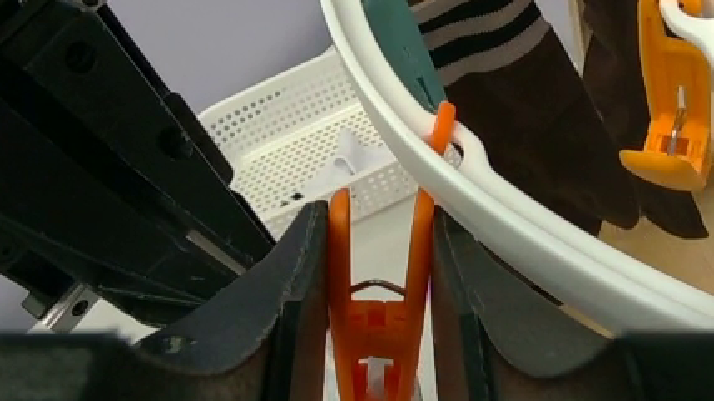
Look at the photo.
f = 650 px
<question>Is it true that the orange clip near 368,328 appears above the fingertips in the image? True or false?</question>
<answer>False.</answer>
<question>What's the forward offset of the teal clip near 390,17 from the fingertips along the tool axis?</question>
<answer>Approx. 6 cm.</answer>
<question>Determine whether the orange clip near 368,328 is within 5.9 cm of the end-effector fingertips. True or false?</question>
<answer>True.</answer>
